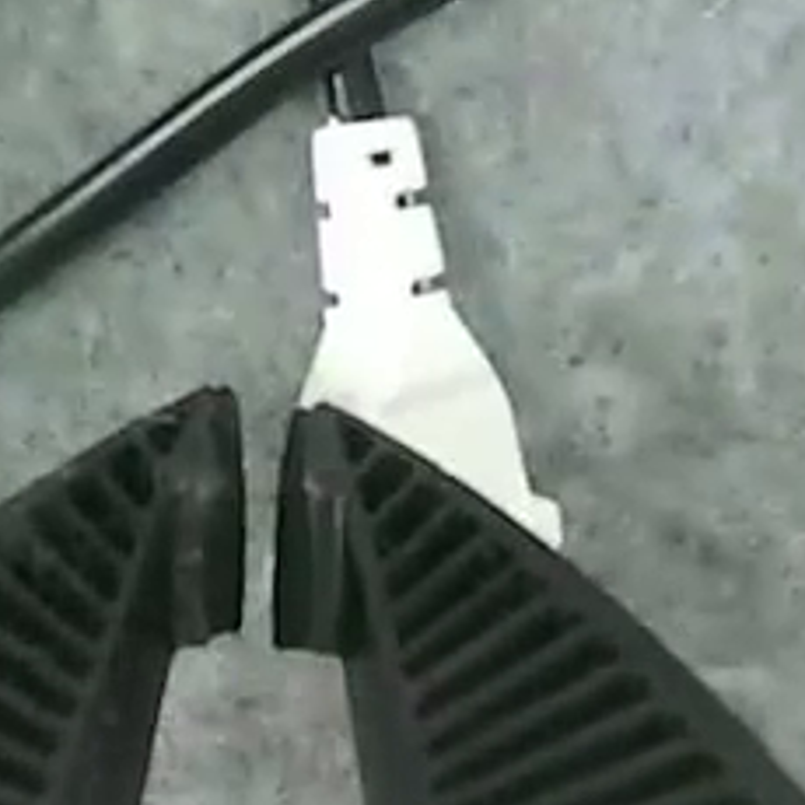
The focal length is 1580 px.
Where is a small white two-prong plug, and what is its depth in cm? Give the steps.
Location: (397, 281)
Edges: (303, 386), (464, 325)
Apparent span = sqrt((464 - 303)^2 + (386 - 325)^2) = 172 px
Physical span: about 1.6 cm
Depth = focal length * physical span / apparent span = 1580 * 1.6 / 172 = 14.7 cm
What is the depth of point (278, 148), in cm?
14.7
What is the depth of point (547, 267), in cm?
15.1
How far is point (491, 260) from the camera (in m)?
0.150
